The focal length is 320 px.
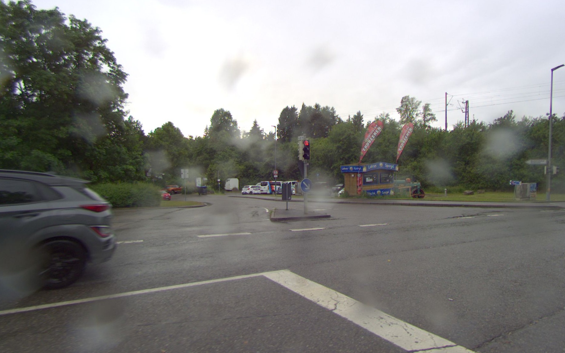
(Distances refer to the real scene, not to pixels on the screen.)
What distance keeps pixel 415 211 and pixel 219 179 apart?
4783cm

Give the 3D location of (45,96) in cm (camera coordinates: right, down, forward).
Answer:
(-1604, -523, 2167)

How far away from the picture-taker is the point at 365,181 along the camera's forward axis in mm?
26240

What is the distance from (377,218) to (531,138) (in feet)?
139

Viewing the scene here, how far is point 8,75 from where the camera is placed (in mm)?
18100

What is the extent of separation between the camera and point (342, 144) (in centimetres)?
5547

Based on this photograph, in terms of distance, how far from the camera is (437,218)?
500 inches

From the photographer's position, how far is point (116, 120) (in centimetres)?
2337

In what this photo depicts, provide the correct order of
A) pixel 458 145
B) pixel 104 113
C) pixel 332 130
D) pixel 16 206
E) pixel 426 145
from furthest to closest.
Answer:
pixel 332 130 → pixel 426 145 → pixel 458 145 → pixel 104 113 → pixel 16 206

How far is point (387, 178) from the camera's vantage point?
91.2ft

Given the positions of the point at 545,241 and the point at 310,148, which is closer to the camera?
the point at 545,241

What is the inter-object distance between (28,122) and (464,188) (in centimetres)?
3950

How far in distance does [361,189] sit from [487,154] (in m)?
27.2

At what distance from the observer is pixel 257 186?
46.1 meters

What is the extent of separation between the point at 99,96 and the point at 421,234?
2119 cm

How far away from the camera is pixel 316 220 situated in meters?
10.9

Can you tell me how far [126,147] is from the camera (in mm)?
27004

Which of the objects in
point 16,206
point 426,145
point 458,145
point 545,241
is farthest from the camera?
point 426,145

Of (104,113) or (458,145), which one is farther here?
(458,145)

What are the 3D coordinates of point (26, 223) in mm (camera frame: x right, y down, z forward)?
(-3261, 580, 4071)

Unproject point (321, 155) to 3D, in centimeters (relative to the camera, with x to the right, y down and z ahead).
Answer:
(746, -385, 6048)

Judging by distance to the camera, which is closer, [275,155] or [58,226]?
[58,226]

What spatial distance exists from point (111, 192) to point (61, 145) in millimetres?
18193
